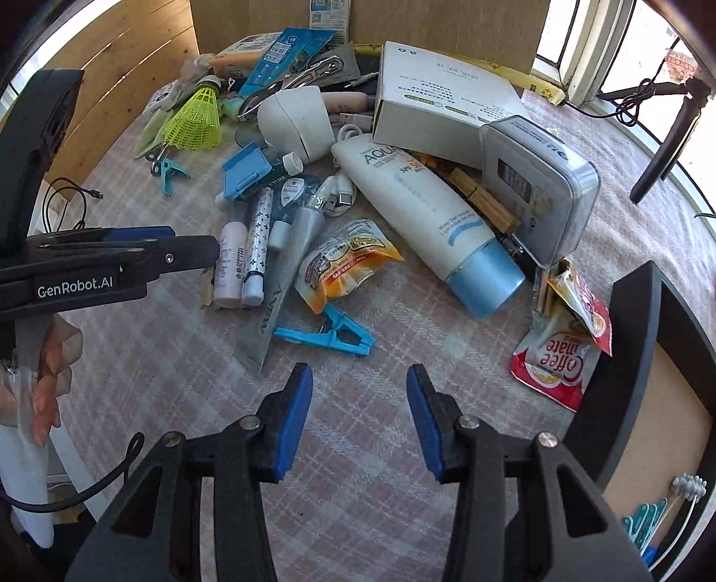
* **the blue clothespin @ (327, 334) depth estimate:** 0.138 meters
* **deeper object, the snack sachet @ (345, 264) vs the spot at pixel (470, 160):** the spot at pixel (470, 160)
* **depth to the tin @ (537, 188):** 0.104 meters
